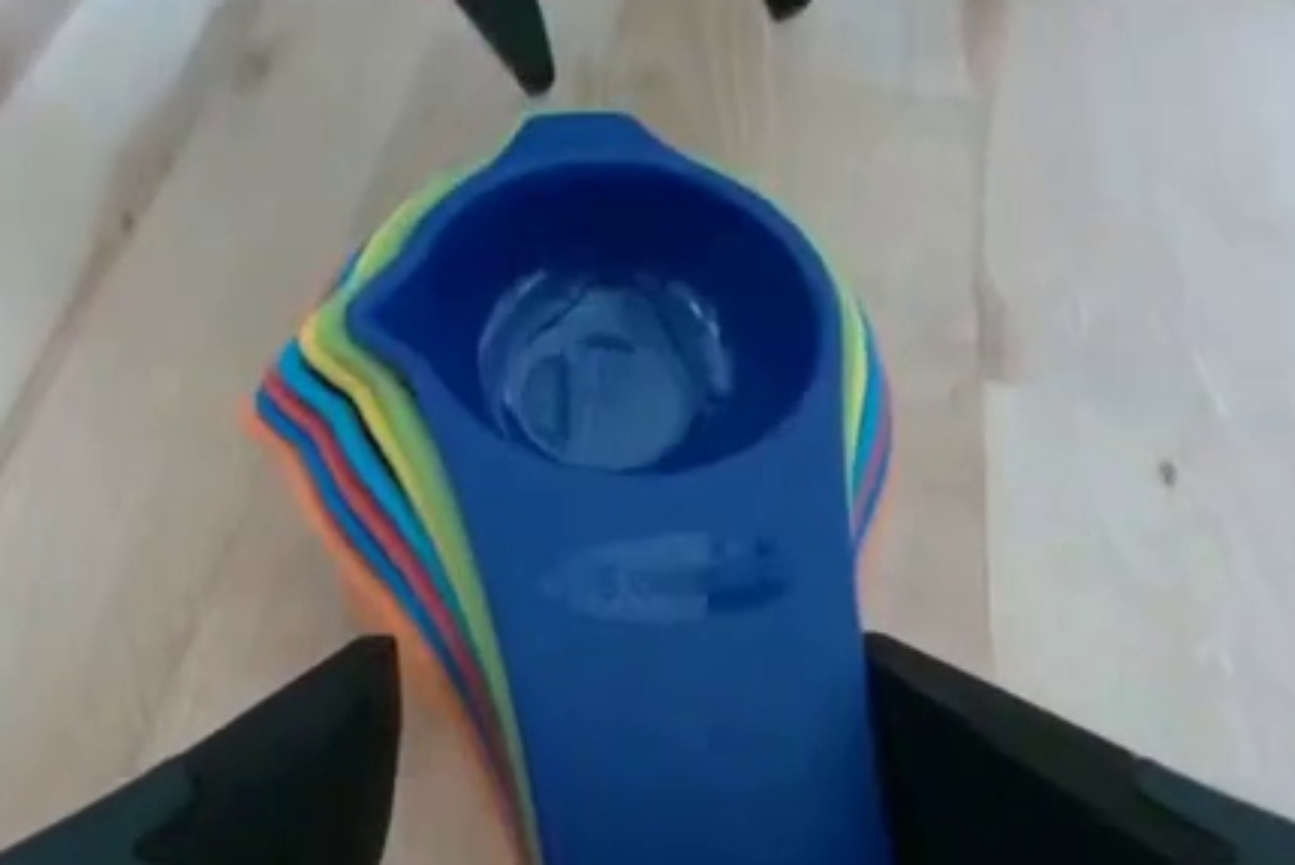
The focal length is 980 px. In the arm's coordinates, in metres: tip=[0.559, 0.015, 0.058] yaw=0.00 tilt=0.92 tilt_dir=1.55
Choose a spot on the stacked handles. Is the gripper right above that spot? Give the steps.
Stacked handles: pixel (697, 773)
Going straight down, the gripper lands at: (612, 673)
Error right in the image ≈ 0.005 m
Error up in the image ≈ -0.016 m
Image right, in the arm's axes = (cos(yaw), sin(yaw)) = (cos(0.00), sin(0.00)) = (1.000, 0.000)
Image up, in the arm's axes = (-sin(yaw), cos(yaw)) = (0.000, 1.000)
Move = error right × image right + error up × image up = 0.005 × (1.000, 0.000) + (-0.016) × (0.000, 1.000) = (0.005, -0.016) m
Target = tip + move = (0.559, 0.015) + (0.005, -0.016) = (0.564, -0.001) m
Length of the move = √(0.005² + (-0.016)²) = 0.017 m
Lined up (within 0.02 m)? 0.017 < 0.02, so yes
